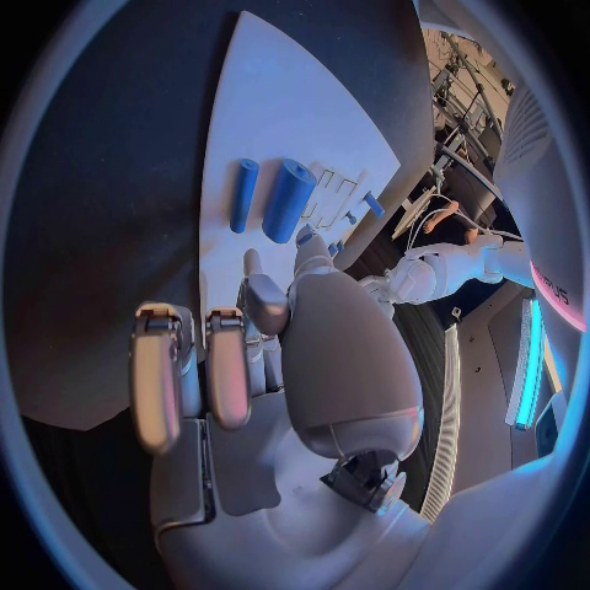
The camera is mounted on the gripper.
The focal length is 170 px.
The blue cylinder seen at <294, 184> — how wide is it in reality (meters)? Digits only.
0.030
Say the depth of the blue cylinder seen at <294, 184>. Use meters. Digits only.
0.119
